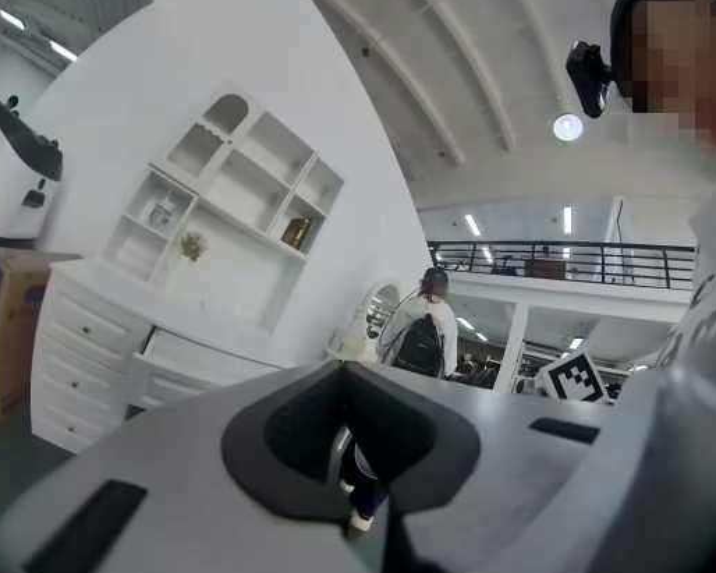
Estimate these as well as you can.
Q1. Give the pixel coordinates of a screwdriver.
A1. not in view

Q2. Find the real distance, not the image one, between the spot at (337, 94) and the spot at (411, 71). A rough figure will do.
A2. 14 feet

